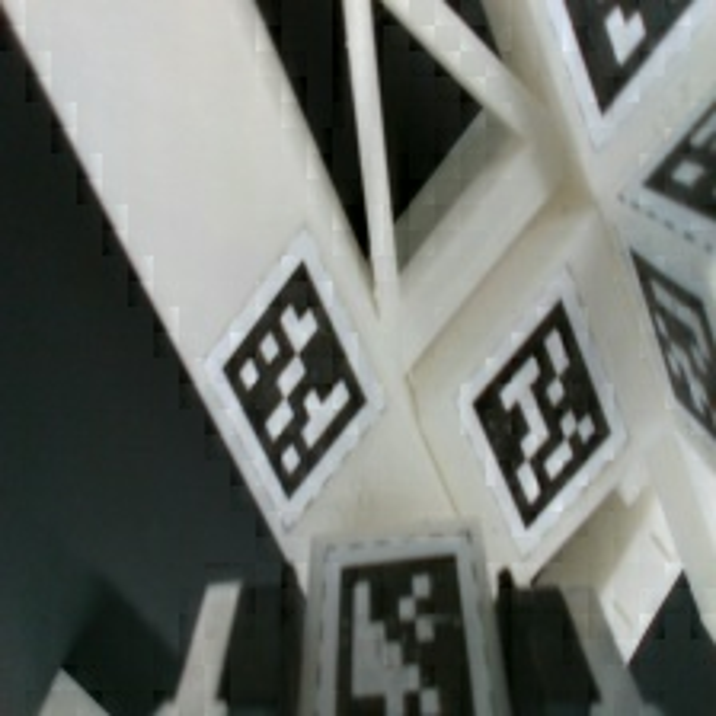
For this image, is the spot at pixel (554, 346) less than 7 cm away from the camera? Write 1 for yes and 0 for no.
0
What depth does the camera see the spot at pixel (596, 180) at? In centimeters, please. Roughly is fine.
9
The spot at pixel (222, 305) — depth? In centimeters, please. Roughly is fine.
10
i need the depth for the spot at pixel (148, 429)
In centimeters, please. Roughly is fine.
20
Let me know whether the spot at pixel (196, 171) is farther from the camera than 17 cm. Write 1 for yes and 0 for no.
0
what depth is the spot at pixel (212, 174) at
In centimeters, please. Roughly is fine.
9
the spot at pixel (257, 554) further than 40 cm from cam
Write 1 for yes and 0 for no.
0
